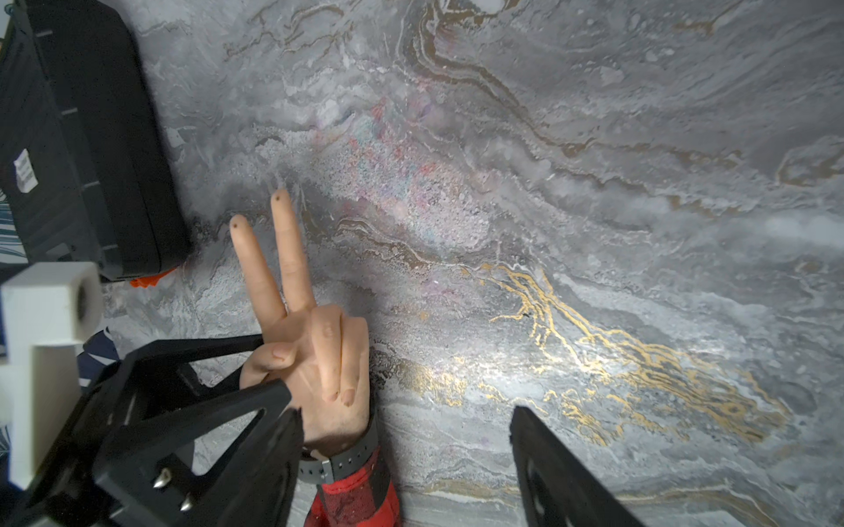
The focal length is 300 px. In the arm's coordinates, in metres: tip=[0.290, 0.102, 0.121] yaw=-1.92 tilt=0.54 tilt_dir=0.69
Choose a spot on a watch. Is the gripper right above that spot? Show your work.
Watch: pixel (318, 471)
Where the gripper would land: (493, 306)
Error right in the image ~ -0.100 m
Error up in the image ~ -0.110 m
Image right, in the arm's axes = (cos(yaw), sin(yaw)) = (cos(-1.92), sin(-1.92)) = (-0.342, -0.940)
Image up, in the arm's axes = (-sin(yaw), cos(yaw)) = (0.940, -0.342)
Move = error right * image right + error up * image up = -0.100 * (-0.342, -0.940) + (-0.110) * (0.940, -0.342) = (-0.069, 0.132) m
New position = tip + move = (0.290, 0.102) + (-0.069, 0.132) = (0.221, 0.234) m
Length of the move = sqrt((-0.069)**2 + 0.132**2) = 0.149 m
Lined up (within 0.02 m)? 0.149 >= 0.02, so no
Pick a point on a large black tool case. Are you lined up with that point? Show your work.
Large black tool case: pixel (86, 182)
Where the gripper would land: (493, 306)
Error right in the image ~ -0.381 m
Error up in the image ~ 0.079 m
Image right, in the arm's axes = (cos(yaw), sin(yaw)) = (cos(-1.92), sin(-1.92)) = (-0.342, -0.940)
Image up, in the arm's axes = (-sin(yaw), cos(yaw)) = (0.940, -0.342)
Move = error right * image right + error up * image up = -0.381 * (-0.342, -0.940) + 0.079 * (0.940, -0.342) = (0.205, 0.331) m
New position = tip + move = (0.290, 0.102) + (0.205, 0.331) = (0.495, 0.433) m
Length of the move = sqrt(0.205**2 + 0.331**2) = 0.389 m
Lined up (within 0.02 m)? 0.389 >= 0.02, so no
